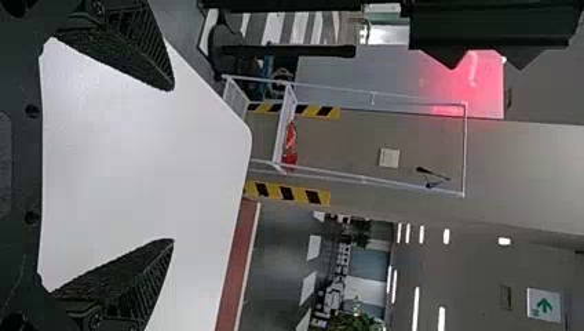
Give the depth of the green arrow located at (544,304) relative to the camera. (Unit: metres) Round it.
2.4 metres
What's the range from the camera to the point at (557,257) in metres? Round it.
2.6 metres
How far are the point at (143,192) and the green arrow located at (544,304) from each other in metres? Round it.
3.2 metres
